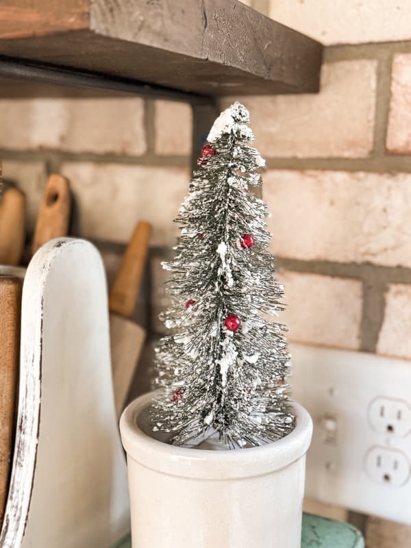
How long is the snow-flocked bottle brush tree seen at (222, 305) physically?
200 millimeters.
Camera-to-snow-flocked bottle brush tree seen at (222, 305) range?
542 millimeters.
